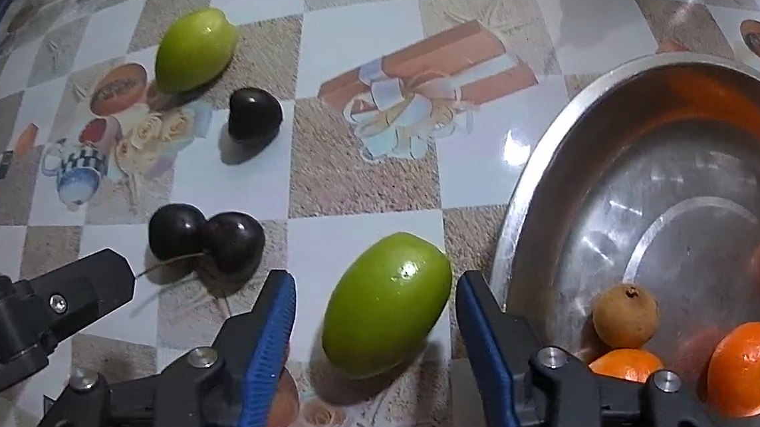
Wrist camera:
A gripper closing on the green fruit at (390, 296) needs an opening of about 3.4cm.
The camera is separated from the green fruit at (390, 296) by 12.5cm.
